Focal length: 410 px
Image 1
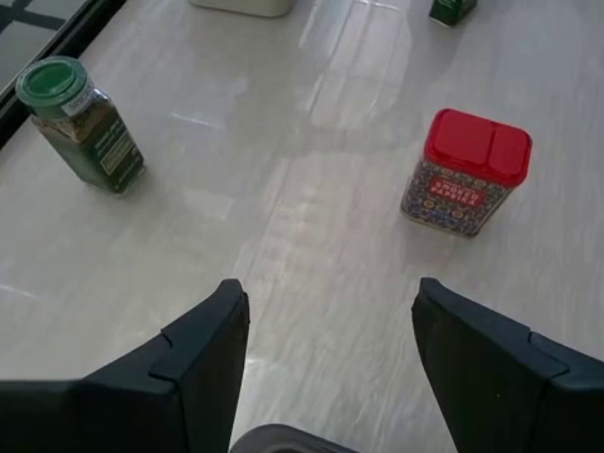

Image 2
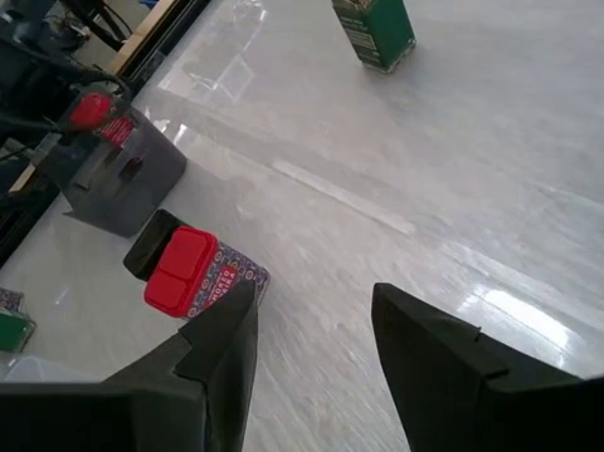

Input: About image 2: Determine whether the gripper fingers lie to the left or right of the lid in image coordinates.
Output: right
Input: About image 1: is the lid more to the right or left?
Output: right
